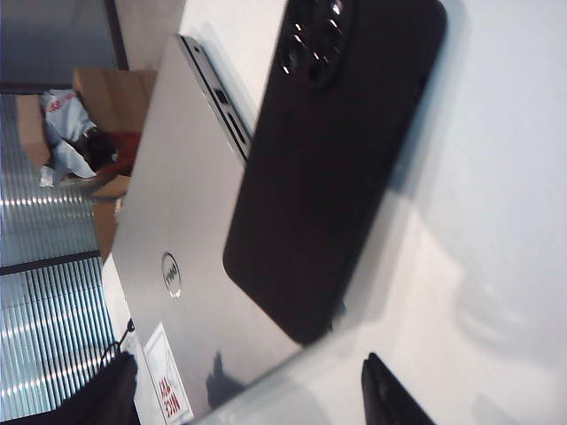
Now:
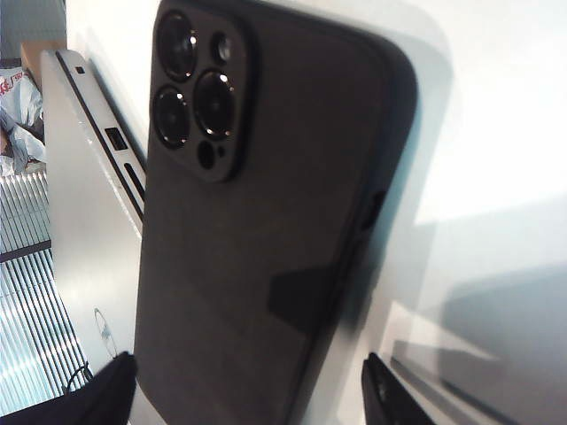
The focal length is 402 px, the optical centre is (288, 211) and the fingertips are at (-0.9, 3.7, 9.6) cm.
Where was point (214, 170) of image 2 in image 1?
[320, 80]
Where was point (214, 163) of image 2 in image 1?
[321, 75]
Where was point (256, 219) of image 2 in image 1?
[345, 107]
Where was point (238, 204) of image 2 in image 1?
[333, 99]
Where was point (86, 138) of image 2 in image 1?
[202, 94]
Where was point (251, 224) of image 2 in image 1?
[340, 111]
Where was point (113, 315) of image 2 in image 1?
[188, 248]
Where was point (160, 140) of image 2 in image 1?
[280, 70]
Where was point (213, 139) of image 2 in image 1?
[322, 61]
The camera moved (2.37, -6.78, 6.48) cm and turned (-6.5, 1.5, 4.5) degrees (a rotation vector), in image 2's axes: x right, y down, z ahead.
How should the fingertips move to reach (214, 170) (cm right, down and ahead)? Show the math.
In image 1: (320, 80)
Lens distortion: small
Without the rotation = (320, 80) rotated by (6.5, -1.5, -4.5) degrees = (298, 26)
Disparity in y = 26 - 170 = -144 px
Pixels from centre = 26 - 211 = -185 px
Depth = (focal length × move down - pixels from centre × move ahead) / disparity = (402 × (-6.78) - (-185) × 6.48) / (-144) = (-2725.56 - (-1198.8)) / (-144) = -1526.76 / (-144) = 10.6 cm
Right of the camera = (x - centre x) × depth / focal length = (214 - 288) × 10.6 / 402 = -2.0 cm
Down from the camera = (y - centre y) × depth / focal length = (170 - 211) × 10.6 / 402 = -1.1 cm
From the fingertips = (right, down, depth) - fingertips = (-2.0, -1.1, 10.6) - (-0.9, 3.7, 9.6) = (-1.1, -4.8, 1.0) cm
Between the fingers? no
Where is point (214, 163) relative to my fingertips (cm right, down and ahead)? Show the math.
In image 1: (321, 75)
Lens distortion: small
Without the rotation = (321, 75) rotated by (6.5, -1.5, -4.5) degrees = (299, 20)
Disparity in y = 20 - 163 = -143 px
Pixels from centre = 20 - 211 = -191 px
Depth = (focal length × move down - pixels from centre × move ahead) / disparity = (402 × (-6.78) - (-191) × 6.48) / (-143) = (-2725.56 - (-1237.68)) / (-143) = -1487.88 / (-143) = 10.4 cm
Right of the camera = (x - centre x) × depth / focal length = (214 - 288) × 10.4 / 402 = -1.9 cm
Down from the camera = (y - centre y) × depth / focal length = (163 - 211) × 10.4 / 402 = -1.2 cm
From the fingertips = (right, down, depth) - fingertips = (-1.9, -1.2, 10.4) - (-0.9, 3.7, 9.6) = (-1.0, -4.9, 0.8) cm
Between the fingers? no
